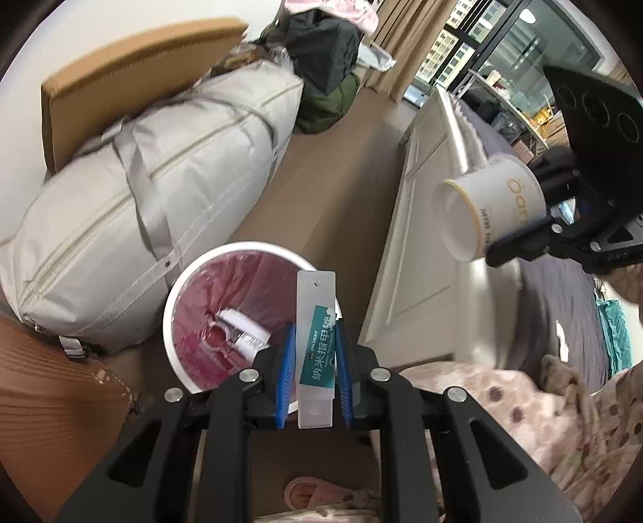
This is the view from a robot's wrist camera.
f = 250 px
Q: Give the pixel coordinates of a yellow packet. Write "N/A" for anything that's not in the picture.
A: N/A
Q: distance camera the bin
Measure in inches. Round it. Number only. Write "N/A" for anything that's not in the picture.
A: 12
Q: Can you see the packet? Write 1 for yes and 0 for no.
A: 1
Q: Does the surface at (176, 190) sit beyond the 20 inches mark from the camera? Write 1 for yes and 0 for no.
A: 0
